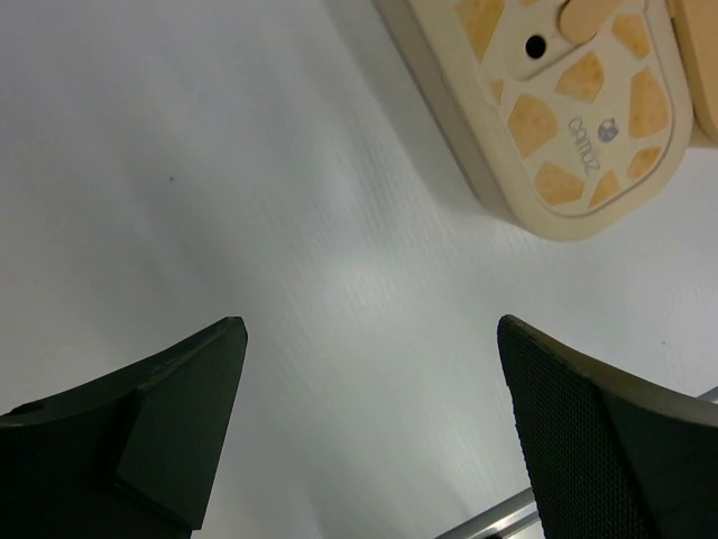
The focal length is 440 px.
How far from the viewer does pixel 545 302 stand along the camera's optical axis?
281mm

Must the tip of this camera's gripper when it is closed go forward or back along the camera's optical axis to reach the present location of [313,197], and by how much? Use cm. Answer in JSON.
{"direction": "forward", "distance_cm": 8.8}

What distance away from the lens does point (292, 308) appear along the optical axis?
0.828 feet

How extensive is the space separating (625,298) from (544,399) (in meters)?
0.22

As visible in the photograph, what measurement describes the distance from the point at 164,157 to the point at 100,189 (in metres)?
0.04

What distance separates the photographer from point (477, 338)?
0.28m

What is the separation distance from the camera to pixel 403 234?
25.1 cm

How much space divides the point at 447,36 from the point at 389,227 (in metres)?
0.10

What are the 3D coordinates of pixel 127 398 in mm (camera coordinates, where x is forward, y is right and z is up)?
(81, -44, -24)

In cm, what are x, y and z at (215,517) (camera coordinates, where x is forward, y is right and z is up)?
(28.3, -9.7, -16.1)

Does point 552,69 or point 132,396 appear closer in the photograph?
point 132,396

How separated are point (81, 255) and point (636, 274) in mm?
332

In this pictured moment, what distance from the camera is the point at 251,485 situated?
0.28m

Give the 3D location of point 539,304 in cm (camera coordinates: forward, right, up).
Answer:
(28.0, 11.2, -2.2)

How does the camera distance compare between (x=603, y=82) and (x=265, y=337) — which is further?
(x=265, y=337)

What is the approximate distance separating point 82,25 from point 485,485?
364 millimetres

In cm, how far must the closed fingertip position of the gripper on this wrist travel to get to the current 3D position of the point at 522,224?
10.7

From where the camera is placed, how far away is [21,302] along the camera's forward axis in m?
0.23

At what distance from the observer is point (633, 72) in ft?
0.65

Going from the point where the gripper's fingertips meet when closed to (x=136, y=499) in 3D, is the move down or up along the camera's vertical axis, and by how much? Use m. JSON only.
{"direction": "down", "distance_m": 0.024}

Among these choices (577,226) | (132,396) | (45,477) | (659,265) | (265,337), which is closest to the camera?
(45,477)

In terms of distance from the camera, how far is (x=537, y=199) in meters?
0.21

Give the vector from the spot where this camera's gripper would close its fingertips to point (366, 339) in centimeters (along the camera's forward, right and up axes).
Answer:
(11.7, 0.0, -2.3)

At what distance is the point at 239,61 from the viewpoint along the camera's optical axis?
213 mm

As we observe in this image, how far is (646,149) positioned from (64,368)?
324mm

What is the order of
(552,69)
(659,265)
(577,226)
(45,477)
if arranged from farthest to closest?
(659,265)
(577,226)
(552,69)
(45,477)

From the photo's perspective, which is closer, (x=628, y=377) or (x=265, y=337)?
(x=628, y=377)
